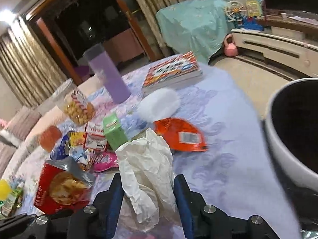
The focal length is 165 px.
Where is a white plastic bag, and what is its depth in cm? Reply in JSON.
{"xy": [147, 171], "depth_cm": 11.1}
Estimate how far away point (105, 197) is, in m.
0.087
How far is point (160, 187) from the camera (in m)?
0.109
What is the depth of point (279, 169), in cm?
13.1
